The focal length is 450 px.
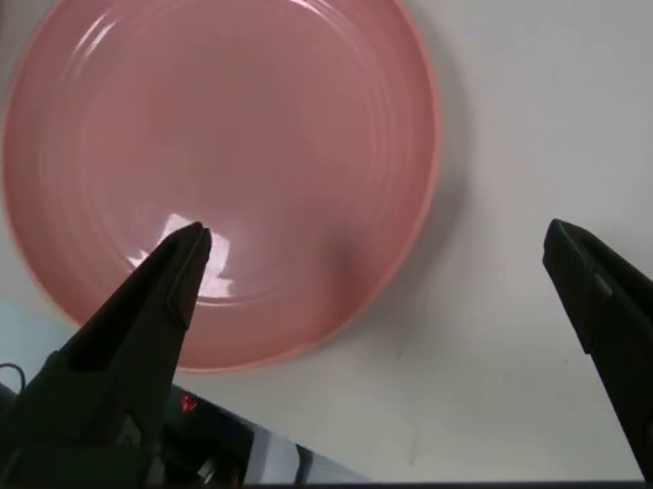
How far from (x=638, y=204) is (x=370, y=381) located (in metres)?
0.119

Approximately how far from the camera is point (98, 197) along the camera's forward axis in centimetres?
19.9

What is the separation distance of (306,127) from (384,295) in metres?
0.075

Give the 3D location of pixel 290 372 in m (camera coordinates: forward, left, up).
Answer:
(0.178, 0.015, -0.052)

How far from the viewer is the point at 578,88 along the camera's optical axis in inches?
6.29

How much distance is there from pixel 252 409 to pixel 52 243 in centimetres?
11.3

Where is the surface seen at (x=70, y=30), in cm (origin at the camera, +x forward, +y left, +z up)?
(19.9, 11.4, 9.5)

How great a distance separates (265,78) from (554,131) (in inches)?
4.58

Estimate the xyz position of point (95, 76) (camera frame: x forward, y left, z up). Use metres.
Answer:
(0.201, 0.104, 0.076)

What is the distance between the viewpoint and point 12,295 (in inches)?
8.09

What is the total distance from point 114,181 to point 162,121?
3.4cm

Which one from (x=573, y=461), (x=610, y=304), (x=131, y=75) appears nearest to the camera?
(x=610, y=304)

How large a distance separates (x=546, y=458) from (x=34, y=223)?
0.744 ft

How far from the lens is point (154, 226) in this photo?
19.3 cm

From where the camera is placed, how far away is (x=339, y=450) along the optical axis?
17.3 centimetres

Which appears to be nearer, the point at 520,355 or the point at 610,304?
the point at 610,304

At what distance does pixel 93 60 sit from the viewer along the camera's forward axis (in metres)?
0.202

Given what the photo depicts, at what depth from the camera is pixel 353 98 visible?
17.7cm

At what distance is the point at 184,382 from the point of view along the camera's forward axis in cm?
18.9

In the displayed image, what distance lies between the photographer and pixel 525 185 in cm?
16.3

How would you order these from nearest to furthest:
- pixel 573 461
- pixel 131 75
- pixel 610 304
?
pixel 610 304 → pixel 573 461 → pixel 131 75

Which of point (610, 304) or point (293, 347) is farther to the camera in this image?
point (293, 347)

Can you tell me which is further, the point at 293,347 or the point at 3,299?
the point at 3,299
